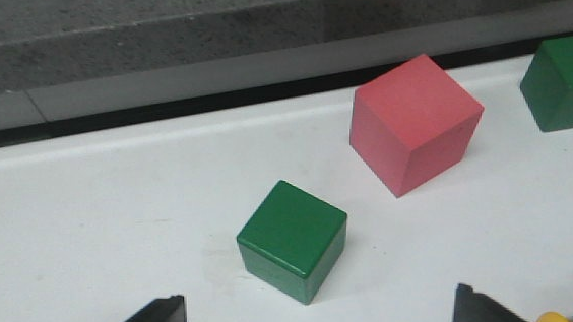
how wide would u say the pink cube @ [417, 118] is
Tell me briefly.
Around 81 millimeters across.
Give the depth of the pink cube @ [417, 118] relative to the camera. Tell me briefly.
The pink cube @ [417, 118] sits about 315 millimeters away.
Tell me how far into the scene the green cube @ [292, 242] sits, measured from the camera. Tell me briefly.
I'd estimate 284 millimeters.
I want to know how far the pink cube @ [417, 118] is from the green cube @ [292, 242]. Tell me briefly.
roughly 113 millimeters
